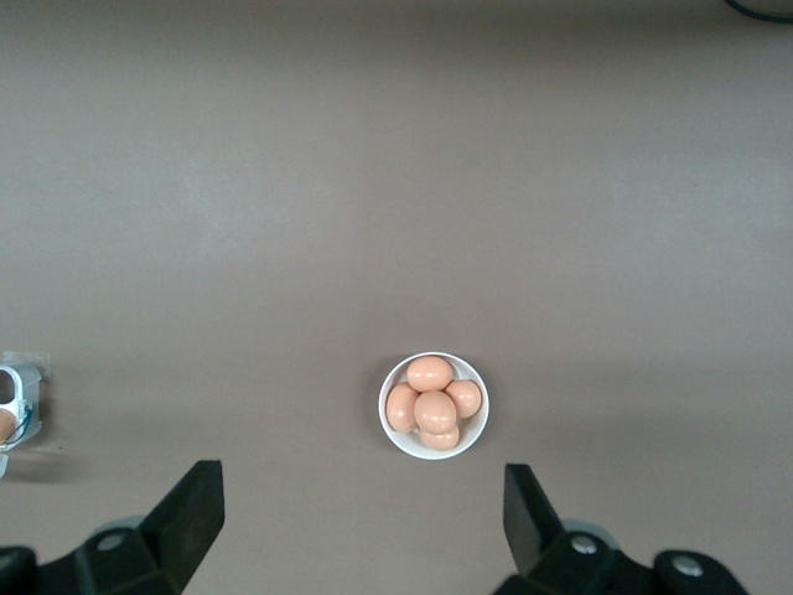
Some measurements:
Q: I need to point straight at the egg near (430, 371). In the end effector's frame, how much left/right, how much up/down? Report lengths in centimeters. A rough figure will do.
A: 5 cm to the right, 6 cm down
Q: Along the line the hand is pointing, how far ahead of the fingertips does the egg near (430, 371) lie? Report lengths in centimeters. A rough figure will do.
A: ~35 cm
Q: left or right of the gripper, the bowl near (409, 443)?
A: right
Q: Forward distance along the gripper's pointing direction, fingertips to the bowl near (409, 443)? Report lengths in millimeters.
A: ~351 mm
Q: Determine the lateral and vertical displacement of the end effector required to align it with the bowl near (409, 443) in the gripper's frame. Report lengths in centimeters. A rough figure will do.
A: 3 cm to the right, 14 cm down
